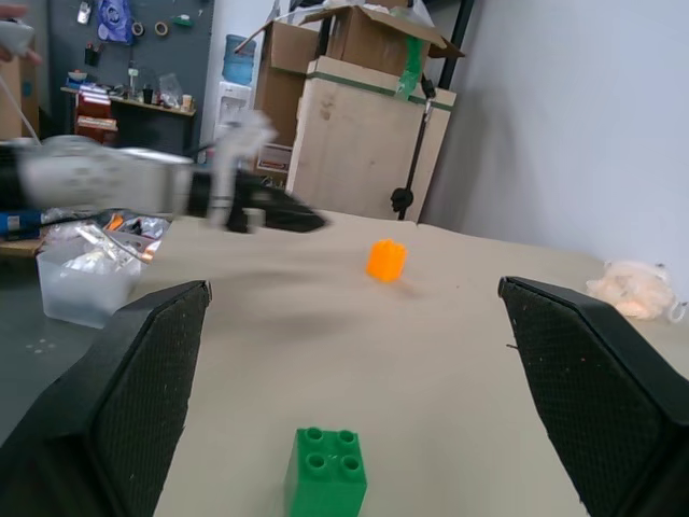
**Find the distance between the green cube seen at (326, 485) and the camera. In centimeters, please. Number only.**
18

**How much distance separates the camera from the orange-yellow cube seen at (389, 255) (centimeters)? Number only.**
50

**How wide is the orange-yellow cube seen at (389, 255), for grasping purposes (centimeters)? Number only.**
4

